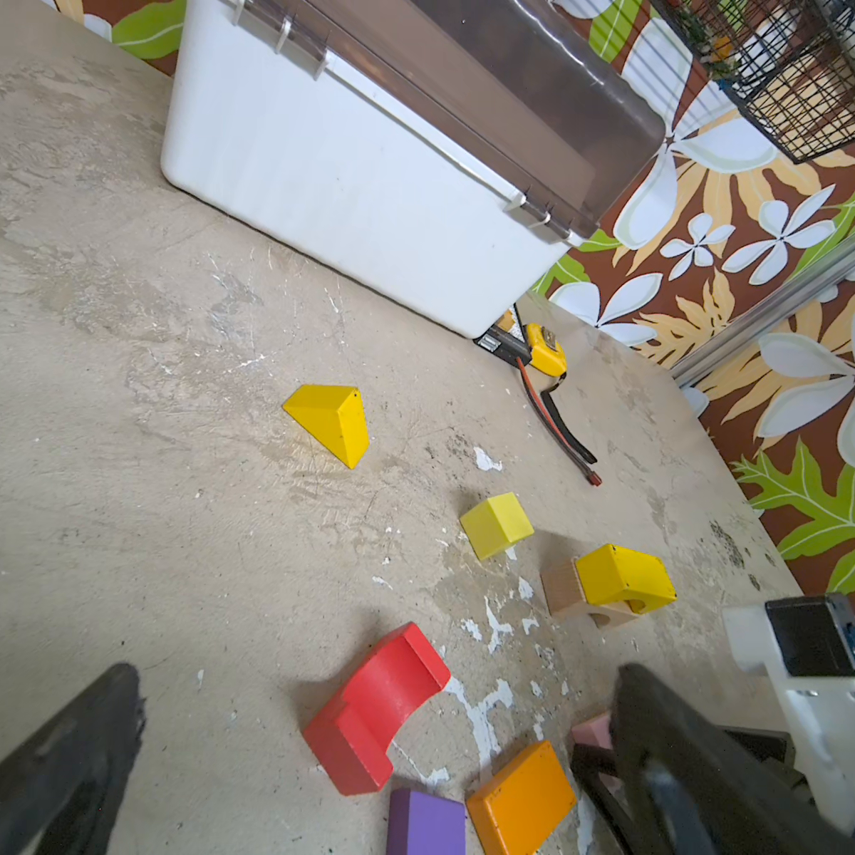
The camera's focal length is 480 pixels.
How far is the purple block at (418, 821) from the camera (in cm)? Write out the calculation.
Real span ≈ 3.4 cm
Edges: (389, 821), (465, 821)
Span in the image = 465 - 389 = 76 px
Depth = focal length × real span / span in the image = 480 × 3.4 / 76 = 21.5 cm
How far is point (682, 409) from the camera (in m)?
0.76
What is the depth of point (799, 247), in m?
0.71
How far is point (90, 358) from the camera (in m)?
0.25
